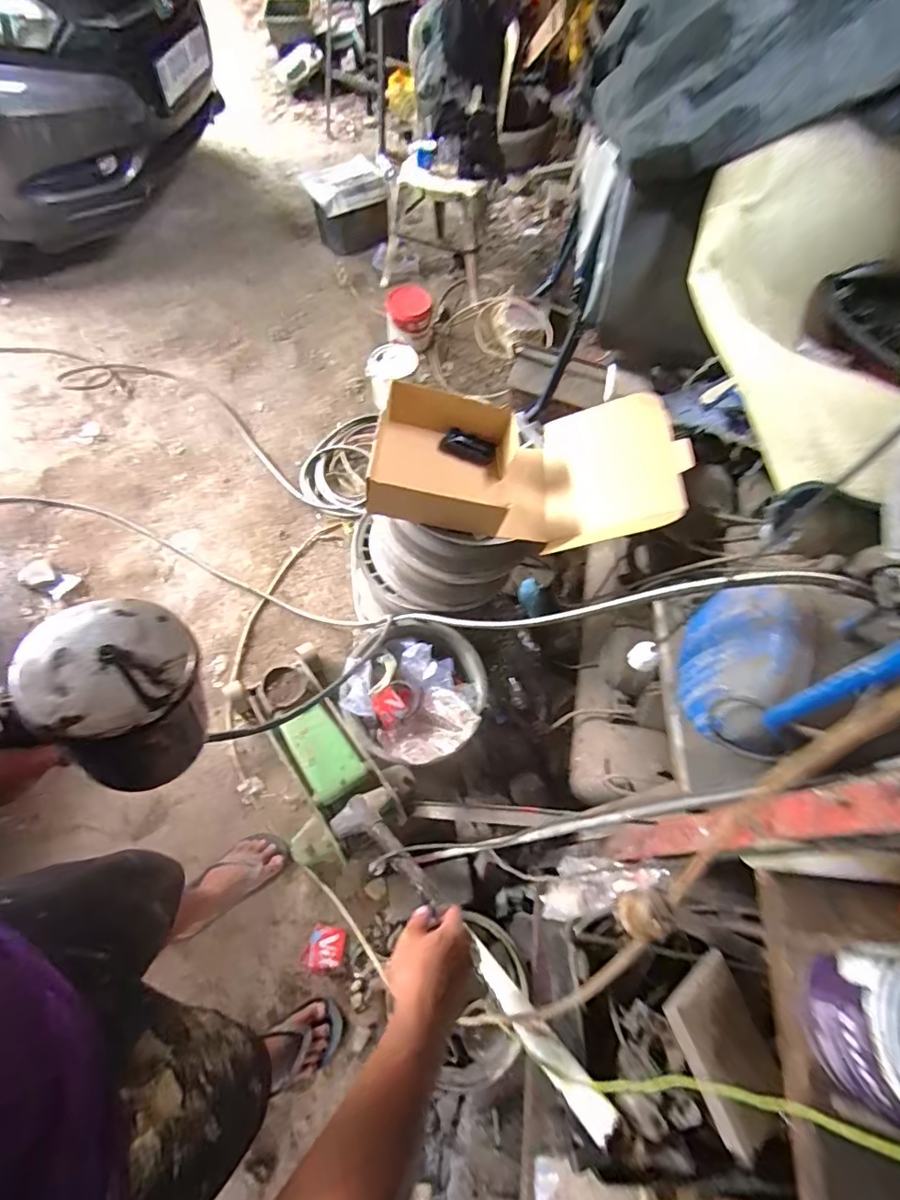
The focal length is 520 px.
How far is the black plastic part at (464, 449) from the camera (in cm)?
112.0
